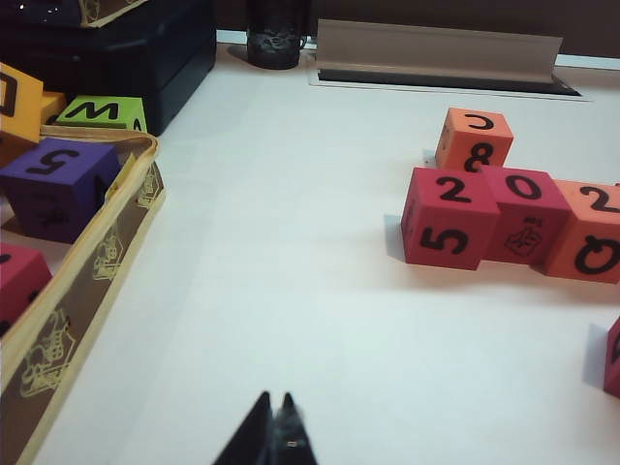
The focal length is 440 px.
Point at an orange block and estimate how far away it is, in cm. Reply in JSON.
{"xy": [584, 252], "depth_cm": 30.0}
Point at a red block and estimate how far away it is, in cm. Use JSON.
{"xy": [450, 215], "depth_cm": 28.6}
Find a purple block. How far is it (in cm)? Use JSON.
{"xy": [54, 186], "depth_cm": 26.9}
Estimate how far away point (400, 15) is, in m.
0.665
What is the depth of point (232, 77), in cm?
57.9
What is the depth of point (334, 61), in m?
0.661
